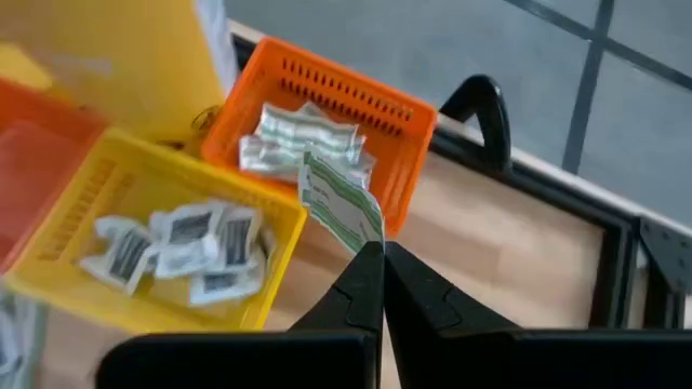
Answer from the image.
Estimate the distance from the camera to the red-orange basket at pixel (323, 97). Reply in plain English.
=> I'd estimate 31 cm.
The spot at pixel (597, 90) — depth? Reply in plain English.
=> That's 153 cm.
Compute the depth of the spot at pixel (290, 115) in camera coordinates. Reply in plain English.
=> I'd estimate 30 cm.
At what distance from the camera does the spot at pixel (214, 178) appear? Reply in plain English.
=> 25 cm from the camera.
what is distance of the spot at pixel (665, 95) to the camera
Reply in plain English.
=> Somewhere near 160 cm.
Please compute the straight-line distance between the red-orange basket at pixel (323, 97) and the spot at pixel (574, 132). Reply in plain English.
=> Around 150 cm.
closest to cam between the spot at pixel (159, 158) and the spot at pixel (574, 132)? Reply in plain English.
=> The spot at pixel (159, 158) is nearer.
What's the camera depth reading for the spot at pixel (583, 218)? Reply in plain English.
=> It's 35 cm away.
